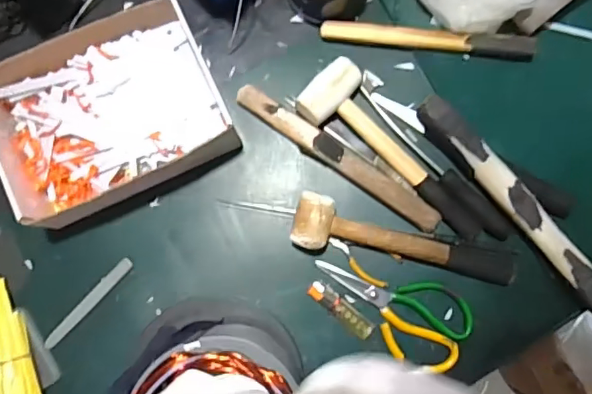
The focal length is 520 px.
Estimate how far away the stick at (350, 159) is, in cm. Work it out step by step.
Edges: (238, 90), (438, 224)
Actual span across the view ≈ 28.5 cm
Span in the image = √((438 − 238)² + (224 − 90)²) = 241 px
Depth = focal length × actual span ÷ span in the image = 520 × 28.5 ÷ 241 = 61.5 cm
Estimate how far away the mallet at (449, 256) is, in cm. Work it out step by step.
Edges: (294, 216), (513, 276)
Actual span across the view ≈ 25.8 cm
Span in the image = √((513 − 294)² + (276 − 216)²) = 227 px
Depth = focal length × actual span ÷ span in the image = 520 × 25.8 ÷ 227 = 59.1 cm
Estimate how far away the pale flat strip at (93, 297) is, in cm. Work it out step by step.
Edges: (130, 260), (45, 347)
Actual span across the view ≈ 14.0 cm
Span in the image = √((130 − 45)² + (347 − 260)²) = 122 px
Depth = focal length × actual span ÷ span in the image = 520 × 14.0 ÷ 122 = 59.7 cm
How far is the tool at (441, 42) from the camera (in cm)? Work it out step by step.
Edges: (319, 28), (536, 50)
Actual span across the view ≈ 26.6 cm
Span in the image = √((536 − 319)² + (50 − 28)²) = 218 px
Depth = focal length × actual span ÷ span in the image = 520 × 26.6 ÷ 218 = 63.4 cm
